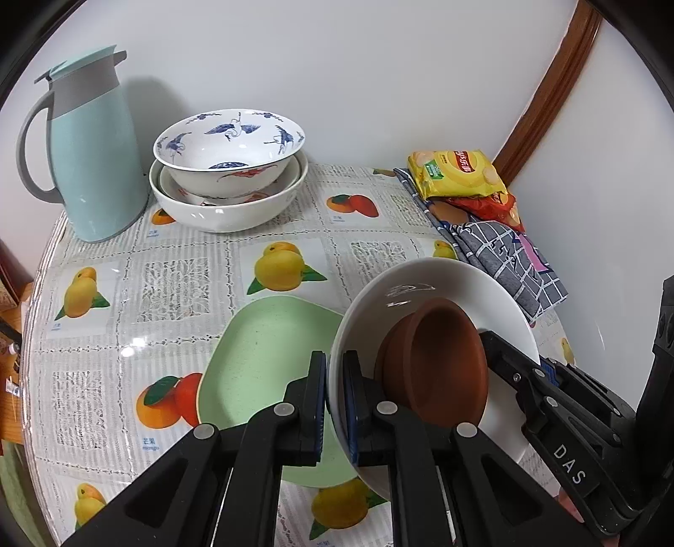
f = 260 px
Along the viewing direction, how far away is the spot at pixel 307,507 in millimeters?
161
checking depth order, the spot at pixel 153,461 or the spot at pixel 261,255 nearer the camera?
spot at pixel 153,461
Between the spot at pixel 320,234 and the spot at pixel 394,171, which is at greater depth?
spot at pixel 394,171
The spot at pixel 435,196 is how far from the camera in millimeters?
409
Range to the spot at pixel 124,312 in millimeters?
198
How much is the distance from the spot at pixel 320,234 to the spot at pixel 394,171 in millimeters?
267
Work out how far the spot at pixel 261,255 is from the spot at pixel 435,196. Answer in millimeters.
319
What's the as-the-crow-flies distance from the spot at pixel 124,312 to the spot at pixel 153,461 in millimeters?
146
